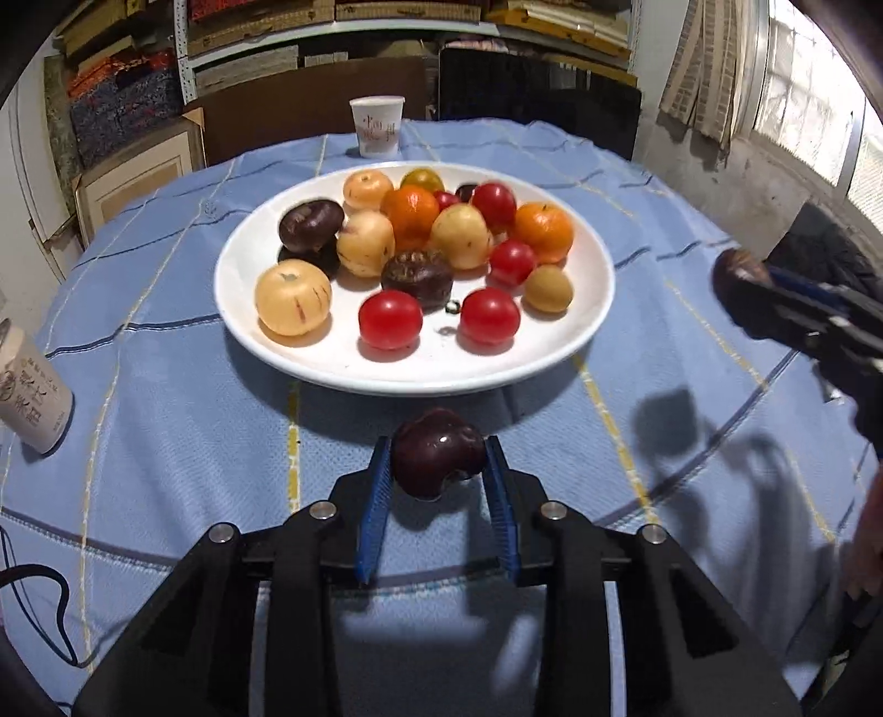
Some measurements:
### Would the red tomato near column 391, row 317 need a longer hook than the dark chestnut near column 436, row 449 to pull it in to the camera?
Yes

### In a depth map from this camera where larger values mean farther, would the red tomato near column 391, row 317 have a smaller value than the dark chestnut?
No

